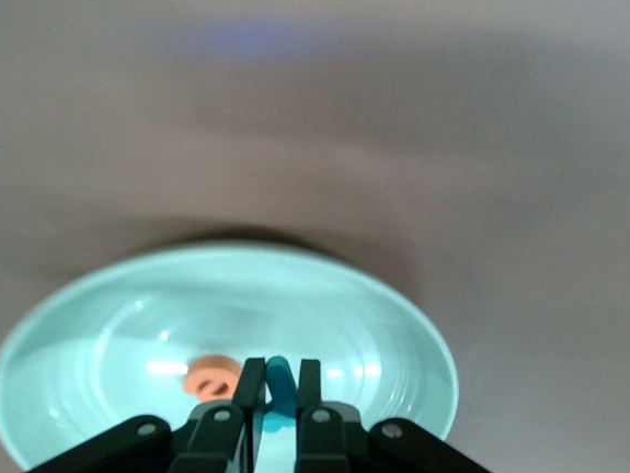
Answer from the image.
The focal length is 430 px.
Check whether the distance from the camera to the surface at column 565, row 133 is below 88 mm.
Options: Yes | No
No
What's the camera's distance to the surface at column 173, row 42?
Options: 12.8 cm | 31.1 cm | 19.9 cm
12.8 cm
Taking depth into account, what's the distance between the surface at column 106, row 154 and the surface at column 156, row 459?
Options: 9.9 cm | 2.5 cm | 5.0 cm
9.9 cm
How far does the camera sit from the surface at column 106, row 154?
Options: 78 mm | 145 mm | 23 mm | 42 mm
145 mm
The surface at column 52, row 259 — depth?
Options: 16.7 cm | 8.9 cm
16.7 cm
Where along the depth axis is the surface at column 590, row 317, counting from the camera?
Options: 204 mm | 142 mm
204 mm
